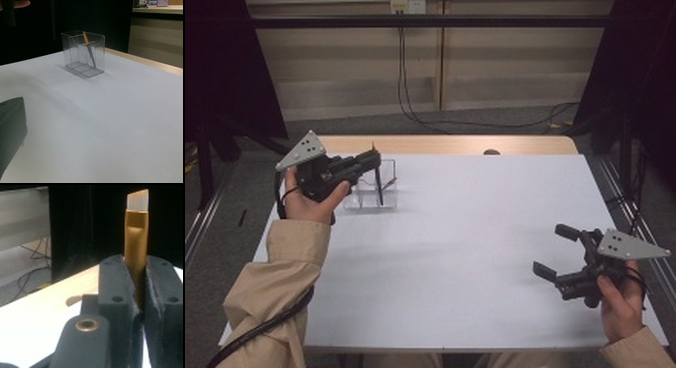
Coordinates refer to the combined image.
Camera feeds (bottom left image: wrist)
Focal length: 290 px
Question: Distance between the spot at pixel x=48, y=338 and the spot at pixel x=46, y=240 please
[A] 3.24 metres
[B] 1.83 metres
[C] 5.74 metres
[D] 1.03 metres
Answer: [B] 1.83 metres

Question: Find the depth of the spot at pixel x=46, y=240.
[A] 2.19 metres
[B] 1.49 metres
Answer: [A] 2.19 metres

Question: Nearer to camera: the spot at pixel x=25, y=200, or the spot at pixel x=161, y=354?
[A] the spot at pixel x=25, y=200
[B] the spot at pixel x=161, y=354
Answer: [B] the spot at pixel x=161, y=354

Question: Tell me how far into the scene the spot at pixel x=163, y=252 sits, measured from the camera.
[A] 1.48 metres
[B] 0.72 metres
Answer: [A] 1.48 metres

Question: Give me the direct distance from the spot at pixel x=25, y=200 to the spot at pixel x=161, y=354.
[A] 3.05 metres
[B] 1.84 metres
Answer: [B] 1.84 metres

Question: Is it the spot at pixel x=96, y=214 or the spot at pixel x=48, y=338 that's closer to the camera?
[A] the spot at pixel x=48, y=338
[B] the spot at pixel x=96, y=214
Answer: [A] the spot at pixel x=48, y=338

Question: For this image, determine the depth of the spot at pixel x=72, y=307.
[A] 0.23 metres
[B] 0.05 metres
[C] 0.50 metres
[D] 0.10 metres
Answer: [C] 0.50 metres

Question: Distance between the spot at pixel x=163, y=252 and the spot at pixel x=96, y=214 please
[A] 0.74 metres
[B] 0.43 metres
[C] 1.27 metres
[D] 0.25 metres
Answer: [B] 0.43 metres

